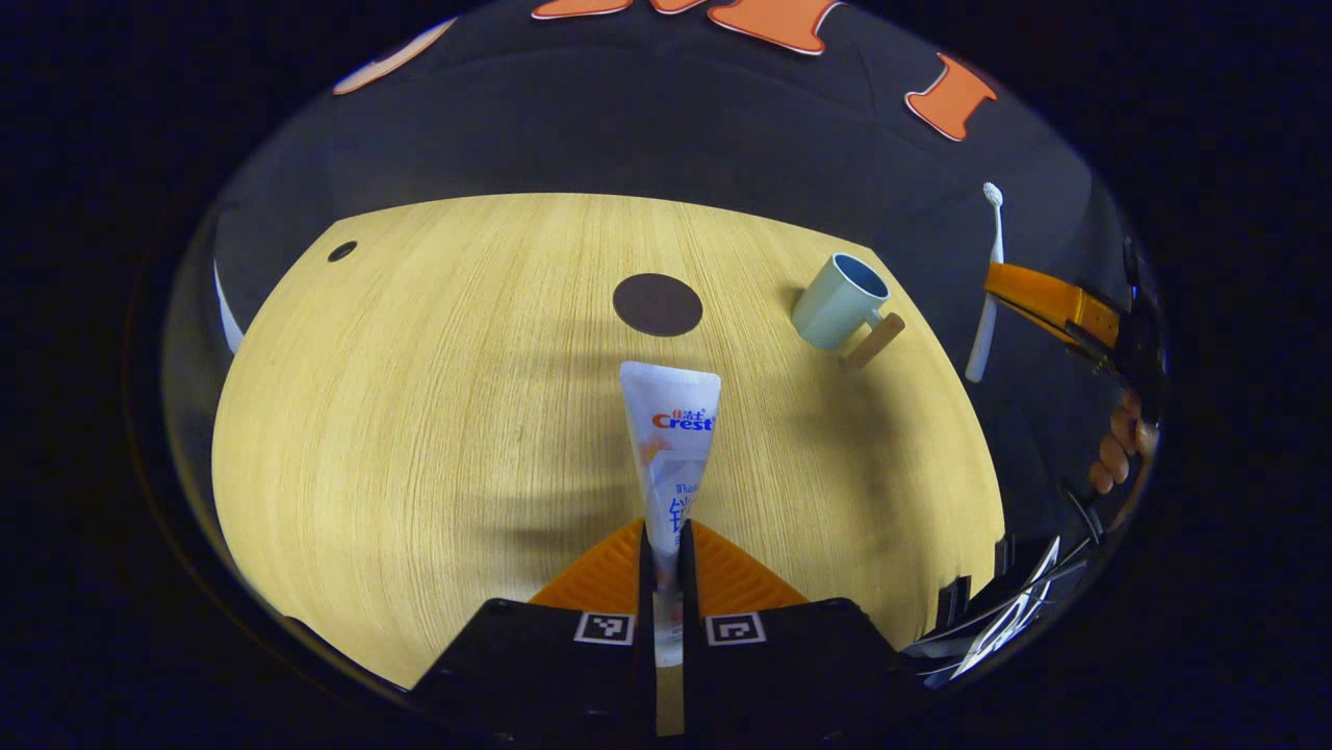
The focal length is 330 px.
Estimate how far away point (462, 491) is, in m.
0.228
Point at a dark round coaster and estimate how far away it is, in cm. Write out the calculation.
Location: (659, 305)
Edge pixels: (613, 304), (700, 304)
Size in the image = 700 − 613 = 87 px
Actual size ≈ 10.9 cm
Distance from the camera = focal length × actual size / size in the image = 330 × 10.9 / 87 = 41.3 cm
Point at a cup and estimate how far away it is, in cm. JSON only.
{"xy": [839, 303], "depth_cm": 34.6}
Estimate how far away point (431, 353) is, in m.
0.294
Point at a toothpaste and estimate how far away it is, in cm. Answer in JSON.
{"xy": [672, 394], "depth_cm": 14.1}
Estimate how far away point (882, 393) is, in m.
0.397
